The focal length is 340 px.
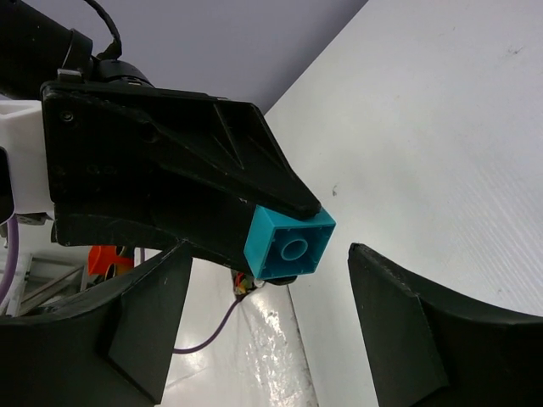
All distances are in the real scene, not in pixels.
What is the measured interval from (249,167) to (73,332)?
0.334ft

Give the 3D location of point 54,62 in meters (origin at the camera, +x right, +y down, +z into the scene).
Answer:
(-0.125, -0.082, 0.193)

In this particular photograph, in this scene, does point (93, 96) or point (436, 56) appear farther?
point (436, 56)

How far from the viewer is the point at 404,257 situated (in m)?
0.398

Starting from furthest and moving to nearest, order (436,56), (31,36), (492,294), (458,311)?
(436,56) → (492,294) → (31,36) → (458,311)

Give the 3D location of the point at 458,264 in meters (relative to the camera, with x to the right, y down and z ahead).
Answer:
(0.201, 0.066, 0.351)

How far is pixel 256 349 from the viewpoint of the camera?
54.3 centimetres

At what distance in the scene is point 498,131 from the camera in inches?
14.08

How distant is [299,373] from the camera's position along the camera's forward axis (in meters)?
0.465

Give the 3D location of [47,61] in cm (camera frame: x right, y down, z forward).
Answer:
(-12.8, -8.1, 19.1)

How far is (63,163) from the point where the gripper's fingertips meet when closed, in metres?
0.103

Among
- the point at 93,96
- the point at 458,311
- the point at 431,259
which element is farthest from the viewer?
the point at 431,259

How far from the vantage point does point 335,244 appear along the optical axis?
0.481 metres

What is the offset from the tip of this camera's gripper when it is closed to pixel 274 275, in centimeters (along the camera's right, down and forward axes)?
(0.3, 1.3, 0.4)

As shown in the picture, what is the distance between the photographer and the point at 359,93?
528 mm

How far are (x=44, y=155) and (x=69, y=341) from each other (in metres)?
0.124

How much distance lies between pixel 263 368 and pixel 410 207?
33.1 cm

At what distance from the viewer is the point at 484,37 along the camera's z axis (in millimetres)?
398

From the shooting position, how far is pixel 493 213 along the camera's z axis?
13.36 inches

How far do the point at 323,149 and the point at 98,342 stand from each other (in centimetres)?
51.1

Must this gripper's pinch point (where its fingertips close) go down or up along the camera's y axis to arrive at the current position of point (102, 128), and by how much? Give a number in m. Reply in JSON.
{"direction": "up", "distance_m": 0.052}

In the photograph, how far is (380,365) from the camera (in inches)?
4.18

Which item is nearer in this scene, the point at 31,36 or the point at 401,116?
the point at 31,36

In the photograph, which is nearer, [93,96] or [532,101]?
[93,96]

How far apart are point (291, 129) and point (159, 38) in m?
0.291

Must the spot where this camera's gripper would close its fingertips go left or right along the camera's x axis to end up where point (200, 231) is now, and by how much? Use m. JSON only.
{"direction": "left", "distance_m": 0.034}

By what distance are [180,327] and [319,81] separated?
594mm
